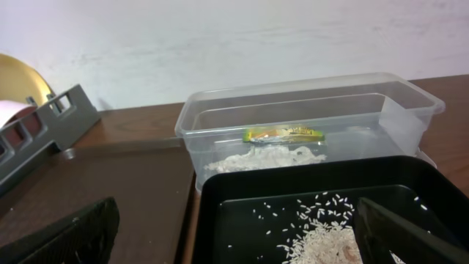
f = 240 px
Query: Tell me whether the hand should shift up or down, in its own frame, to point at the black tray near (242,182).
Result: Shift down.
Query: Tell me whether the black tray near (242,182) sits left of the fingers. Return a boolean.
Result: False
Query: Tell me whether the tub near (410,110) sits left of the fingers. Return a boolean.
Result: False
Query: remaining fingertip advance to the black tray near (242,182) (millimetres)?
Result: The black tray near (242,182): 182 mm.
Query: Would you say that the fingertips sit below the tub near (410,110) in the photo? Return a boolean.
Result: True.
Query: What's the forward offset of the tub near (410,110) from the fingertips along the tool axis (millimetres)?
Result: Estimated 177 mm.
